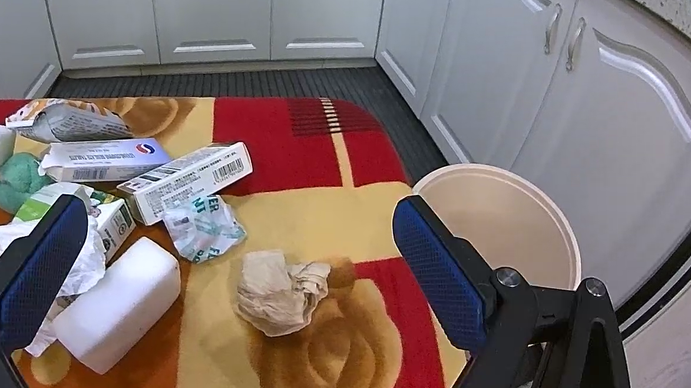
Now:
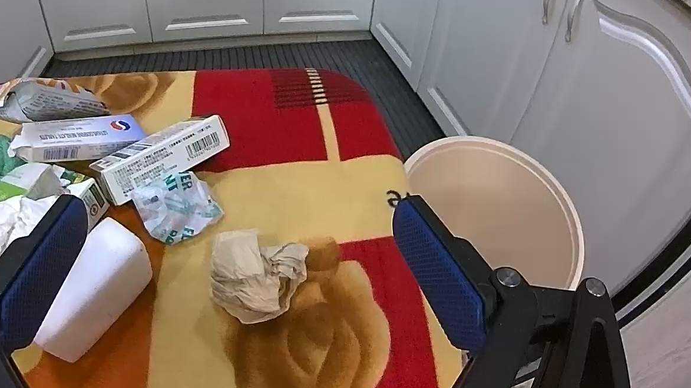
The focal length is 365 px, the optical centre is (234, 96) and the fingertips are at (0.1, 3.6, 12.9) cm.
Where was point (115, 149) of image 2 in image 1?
[143, 172]
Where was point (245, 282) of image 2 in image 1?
[273, 297]
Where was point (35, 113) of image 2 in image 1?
[64, 133]
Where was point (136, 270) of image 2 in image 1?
[168, 287]
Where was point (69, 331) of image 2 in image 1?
[103, 344]
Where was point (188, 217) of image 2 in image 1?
[214, 238]
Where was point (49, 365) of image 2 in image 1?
[76, 375]
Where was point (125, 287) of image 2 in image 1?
[156, 303]
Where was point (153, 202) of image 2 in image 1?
[183, 223]
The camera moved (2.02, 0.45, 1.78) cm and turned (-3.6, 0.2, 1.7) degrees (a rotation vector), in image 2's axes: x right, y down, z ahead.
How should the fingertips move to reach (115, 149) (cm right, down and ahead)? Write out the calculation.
Same point in image 1: (143, 172)
Lens distortion: small
Without the rotation = (143, 172) rotated by (3.6, -0.2, -1.7) degrees = (145, 151)
Disparity in x = 145 - 115 = 30 px
Pixels from centre = 145 - 234 = -89 px
Depth = (focal length * move right - pixels from centre * move ahead) / disparity = (365 * 2.02 - (-89) * 1.78) / 30 = (737.3 - (-158.42)) / 30 = 895.72 / 30 = 29.9 cm
Right of the camera ≈ -10.1 cm
Down from the camera ≈ 4.6 cm
From the fingertips = (right, down, depth) - fingertips = (-10.1, 4.6, 29.9) - (0.1, 3.6, 12.9) = (-10.2, 1.0, 17.0) cm
Would the fingertips close on that exact spot? no
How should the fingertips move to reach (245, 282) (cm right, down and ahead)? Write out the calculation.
Same point in image 1: (273, 297)
Lens distortion: too large to triangulate
Estimated depth ≈ 18.6 cm
Right of the camera ≈ 0.7 cm
Down from the camera ≈ 10.5 cm
From the fingertips = (right, down, depth) - fingertips = (0.7, 10.5, 18.6) - (0.1, 3.6, 12.9) = (0.6, 6.9, 5.7) cm
Would the fingertips close on that exact spot? no
